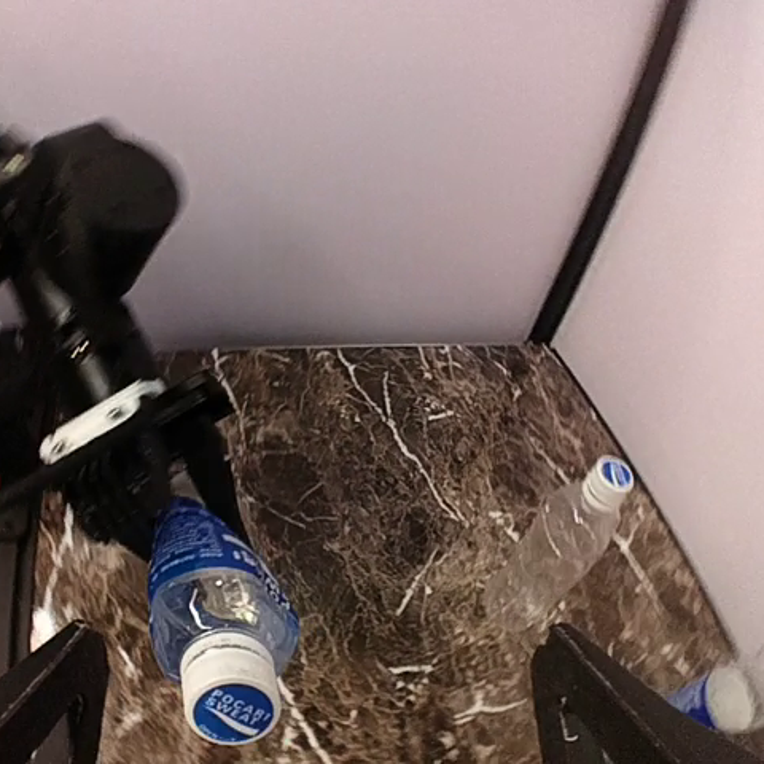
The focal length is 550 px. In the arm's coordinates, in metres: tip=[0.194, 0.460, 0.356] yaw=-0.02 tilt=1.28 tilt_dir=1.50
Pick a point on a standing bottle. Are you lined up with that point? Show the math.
Standing bottle: at (559, 543)
Going straight down, the gripper lands at: (278, 731)
Offset right in the picture ≈ 0.212 m
Offset up in the picture ≈ 0.154 m
Picture right, in the arm's axes = (cos(yaw), sin(yaw)) = (cos(-0.02), sin(-0.02)) = (1.000, -0.020)
Picture up, in the arm's axes = (-sin(yaw), cos(yaw)) = (0.020, 1.000)
Move = offset right × picture right + offset up × picture up = 0.212 × (1.000, -0.020) + 0.154 × (0.020, 1.000) = (0.215, 0.150) m
Target = tip + move = (0.194, 0.460) + (0.215, 0.150) = (0.409, 0.610) m
Length of the move = √(0.215² + 0.150²) = 0.262 m
Lined up (within 0.02 m)? 0.262 ≥ 0.02, so no
